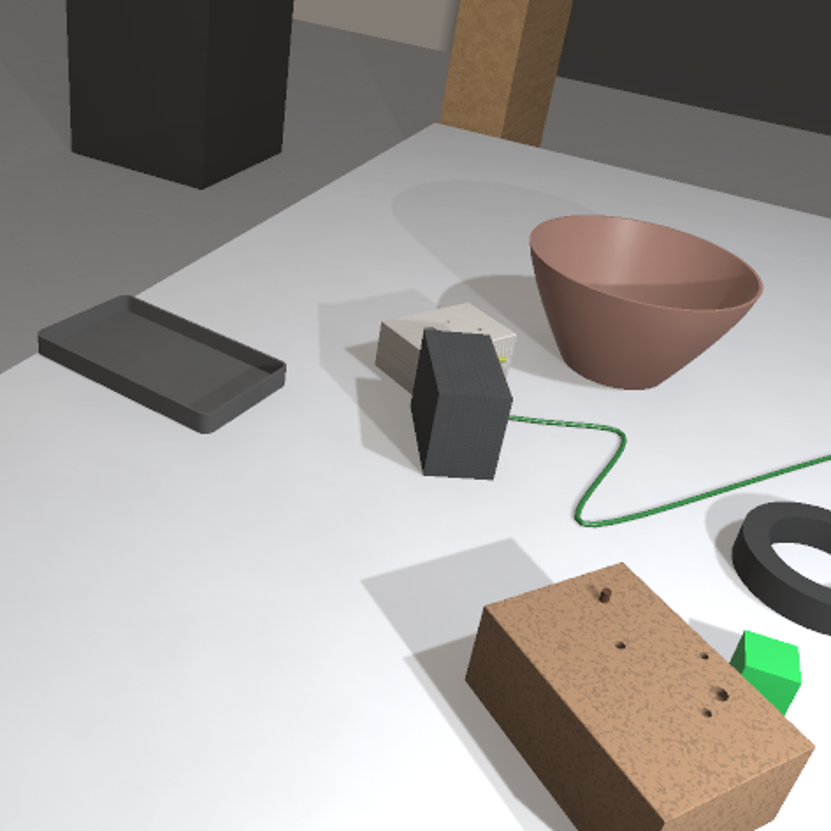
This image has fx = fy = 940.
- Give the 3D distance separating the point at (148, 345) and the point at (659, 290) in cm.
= 49
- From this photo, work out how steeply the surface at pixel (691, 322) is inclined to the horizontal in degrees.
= 72
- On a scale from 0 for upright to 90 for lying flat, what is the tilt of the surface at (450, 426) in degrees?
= 0
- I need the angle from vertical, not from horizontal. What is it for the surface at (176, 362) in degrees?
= 90
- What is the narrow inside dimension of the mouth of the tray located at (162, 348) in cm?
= 10
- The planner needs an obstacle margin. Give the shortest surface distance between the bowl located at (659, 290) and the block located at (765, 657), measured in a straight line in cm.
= 28
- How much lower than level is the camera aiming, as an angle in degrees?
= 32
